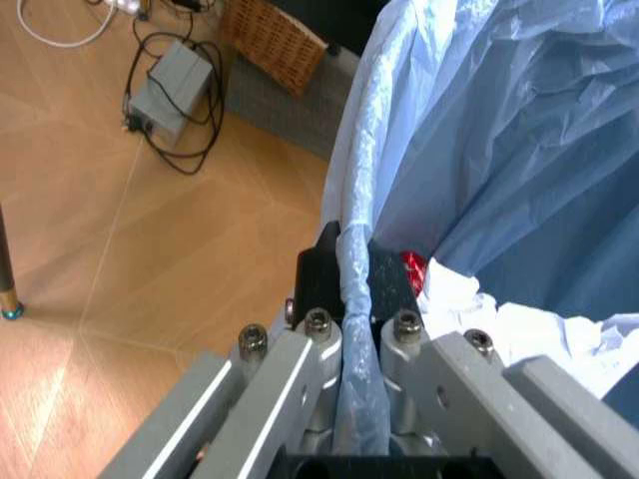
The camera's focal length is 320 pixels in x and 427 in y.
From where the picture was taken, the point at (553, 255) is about 0.21 m away.
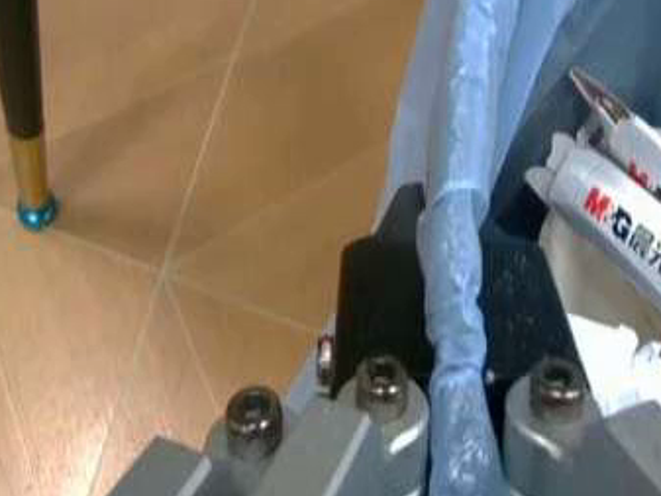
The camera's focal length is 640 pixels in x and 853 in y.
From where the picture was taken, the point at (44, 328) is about 0.57 m away.
